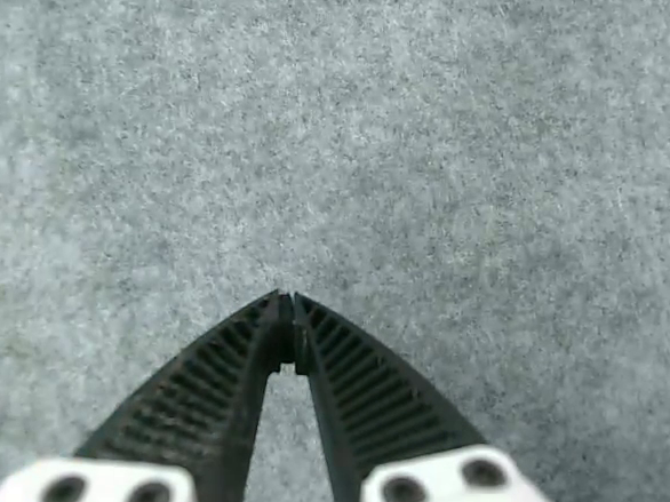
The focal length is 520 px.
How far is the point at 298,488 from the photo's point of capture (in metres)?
0.160

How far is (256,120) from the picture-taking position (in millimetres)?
177

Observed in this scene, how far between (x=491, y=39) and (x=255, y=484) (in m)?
0.171

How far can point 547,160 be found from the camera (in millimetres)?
183

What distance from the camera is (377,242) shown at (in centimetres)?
17.2

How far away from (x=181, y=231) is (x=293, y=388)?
6.2 centimetres

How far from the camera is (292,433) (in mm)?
162

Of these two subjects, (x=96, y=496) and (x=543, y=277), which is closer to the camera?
(x=96, y=496)

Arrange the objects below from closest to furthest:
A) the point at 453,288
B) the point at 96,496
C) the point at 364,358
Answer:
the point at 96,496 < the point at 364,358 < the point at 453,288

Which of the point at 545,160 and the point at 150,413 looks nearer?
the point at 150,413

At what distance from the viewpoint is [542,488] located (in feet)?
0.546

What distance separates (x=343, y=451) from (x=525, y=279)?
109 mm

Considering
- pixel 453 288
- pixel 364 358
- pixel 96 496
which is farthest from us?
pixel 453 288

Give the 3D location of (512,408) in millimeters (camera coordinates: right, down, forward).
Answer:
(57, 50, 169)

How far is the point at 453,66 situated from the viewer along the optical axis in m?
0.186

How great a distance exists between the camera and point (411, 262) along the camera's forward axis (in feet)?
0.563

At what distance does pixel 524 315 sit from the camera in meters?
0.173

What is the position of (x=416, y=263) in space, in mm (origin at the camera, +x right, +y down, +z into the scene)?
(27, 4, 172)

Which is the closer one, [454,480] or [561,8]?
[454,480]

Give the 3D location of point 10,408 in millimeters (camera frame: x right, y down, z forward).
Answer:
(-98, 48, 157)

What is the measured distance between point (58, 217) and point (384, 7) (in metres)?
0.133

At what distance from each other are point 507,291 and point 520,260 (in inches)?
0.46

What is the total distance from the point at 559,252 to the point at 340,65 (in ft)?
0.325
